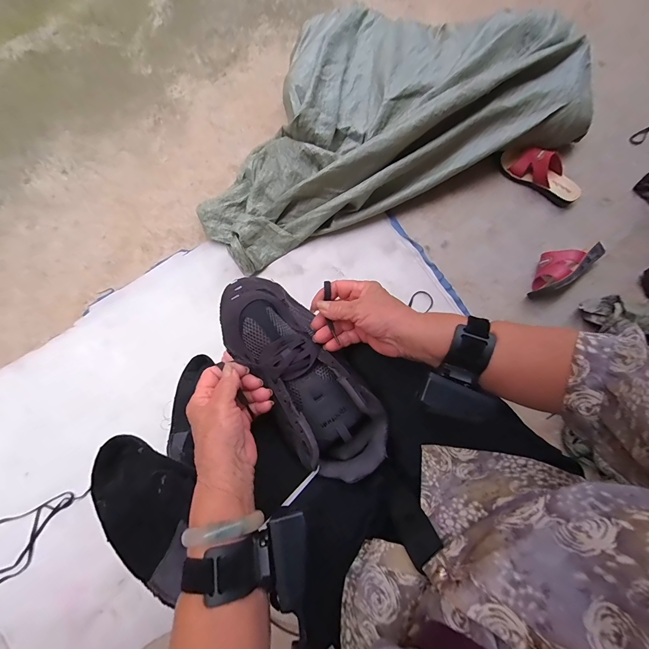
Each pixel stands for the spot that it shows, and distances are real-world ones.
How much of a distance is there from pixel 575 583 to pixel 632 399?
13.6 centimetres

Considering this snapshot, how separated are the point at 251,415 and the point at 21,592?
34.60 inches

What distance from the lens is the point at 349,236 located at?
0.887 meters

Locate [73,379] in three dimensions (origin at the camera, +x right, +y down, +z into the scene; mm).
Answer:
(-641, 140, 799)

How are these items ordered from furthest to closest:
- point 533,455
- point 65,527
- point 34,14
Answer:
1. point 34,14
2. point 65,527
3. point 533,455

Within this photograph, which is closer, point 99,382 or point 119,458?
point 119,458

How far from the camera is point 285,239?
858 millimetres

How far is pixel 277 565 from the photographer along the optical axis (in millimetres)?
256

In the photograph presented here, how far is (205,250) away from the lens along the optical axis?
88.3cm

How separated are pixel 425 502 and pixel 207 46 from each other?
144.7cm

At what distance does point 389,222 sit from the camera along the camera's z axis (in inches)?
35.43

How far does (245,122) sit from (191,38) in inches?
16.23

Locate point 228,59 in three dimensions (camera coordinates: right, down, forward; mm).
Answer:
(-325, -898, 1059)

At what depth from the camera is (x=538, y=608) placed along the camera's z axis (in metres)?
0.176

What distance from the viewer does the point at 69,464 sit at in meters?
0.767

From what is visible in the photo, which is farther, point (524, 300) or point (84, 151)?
point (84, 151)

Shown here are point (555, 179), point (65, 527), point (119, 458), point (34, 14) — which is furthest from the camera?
point (34, 14)

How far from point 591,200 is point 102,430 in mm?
1469

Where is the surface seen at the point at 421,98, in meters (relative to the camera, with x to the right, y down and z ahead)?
(0.251, -0.587, 0.814)

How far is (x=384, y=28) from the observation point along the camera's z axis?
0.850m

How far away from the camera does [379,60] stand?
2.732 ft

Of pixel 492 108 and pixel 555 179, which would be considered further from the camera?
pixel 555 179

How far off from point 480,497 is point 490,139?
89.7 centimetres
